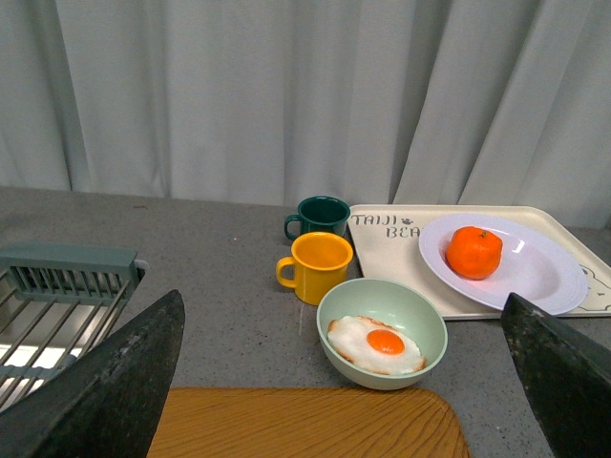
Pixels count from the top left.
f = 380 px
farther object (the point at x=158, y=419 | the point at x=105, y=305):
the point at x=105, y=305
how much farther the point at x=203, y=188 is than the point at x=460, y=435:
0.345 m
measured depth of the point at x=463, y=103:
0.581 m
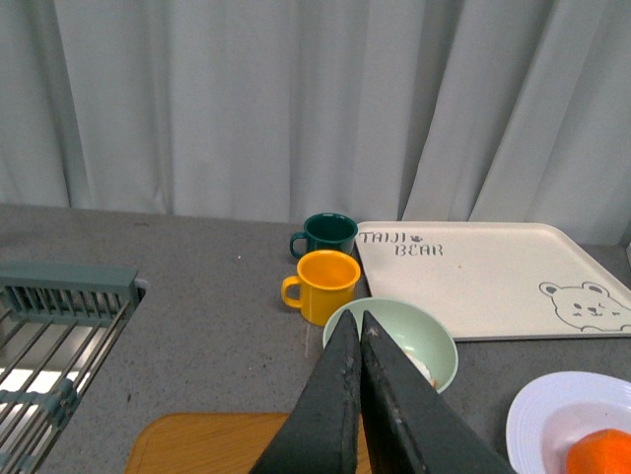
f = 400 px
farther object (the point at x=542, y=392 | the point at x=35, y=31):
the point at x=35, y=31
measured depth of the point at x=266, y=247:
0.641 m
